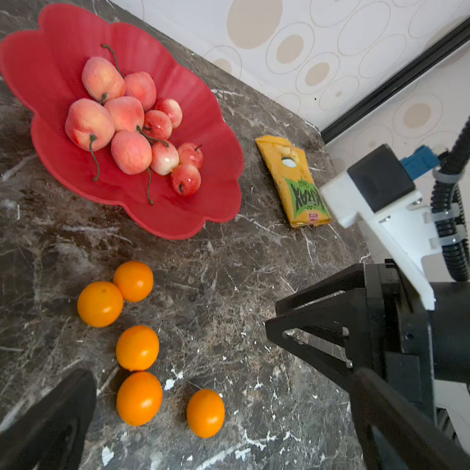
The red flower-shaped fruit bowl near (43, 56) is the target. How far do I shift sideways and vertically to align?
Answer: left 15.7cm and up 11.5cm
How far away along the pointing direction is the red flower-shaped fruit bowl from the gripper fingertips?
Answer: approximately 21.3cm
